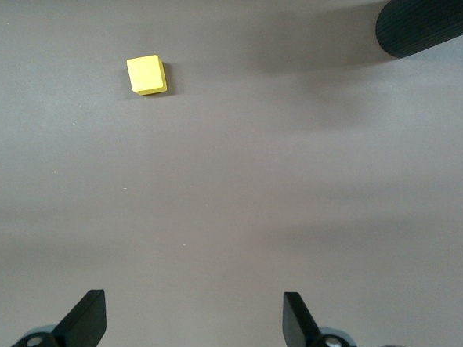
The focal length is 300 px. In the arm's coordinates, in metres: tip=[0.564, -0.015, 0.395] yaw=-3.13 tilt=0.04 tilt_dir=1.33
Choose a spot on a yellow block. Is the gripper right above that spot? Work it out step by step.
Yellow block: pixel (146, 72)
Where the gripper would land: (211, 187)
Offset right in the picture ≈ -0.098 m
Offset up in the picture ≈ 0.191 m
Picture right, in the arm's axes = (cos(yaw), sin(yaw)) = (cos(-3.13), sin(-3.13)) = (-1.000, -0.012)
Picture up, in the arm's axes = (-sin(yaw), cos(yaw)) = (0.012, -1.000)
Move = offset right × picture right + offset up × picture up = -0.098 × (-1.000, -0.012) + 0.191 × (0.012, -1.000) = (0.100, -0.190) m
Target = tip + move = (0.564, -0.015) + (0.100, -0.190) = (0.664, -0.205) m
Distance to move = √(0.100² + (-0.190)²) = 0.215 m
Lined up (within 0.02 m)? 0.215 ≥ 0.02, so no
